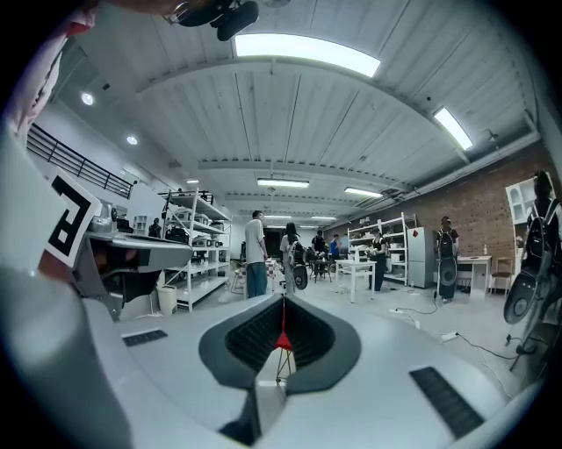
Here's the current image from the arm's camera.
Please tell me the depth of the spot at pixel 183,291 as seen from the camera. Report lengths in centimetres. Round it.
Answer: 197 centimetres.
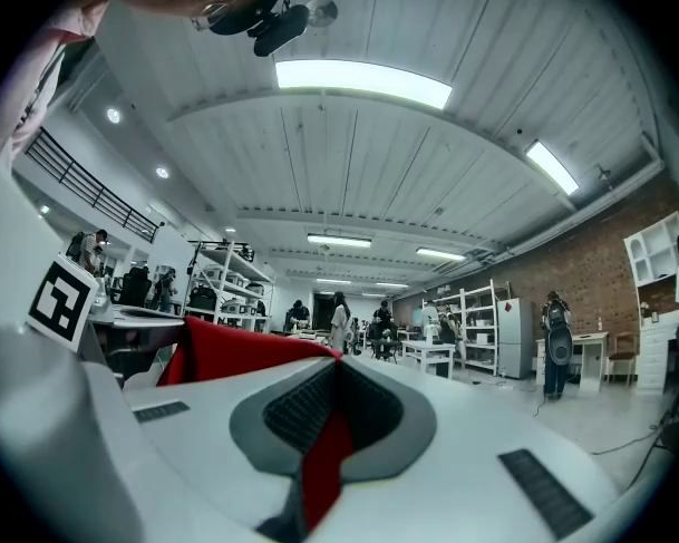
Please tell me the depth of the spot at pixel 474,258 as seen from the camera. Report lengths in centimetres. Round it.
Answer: 358 centimetres.
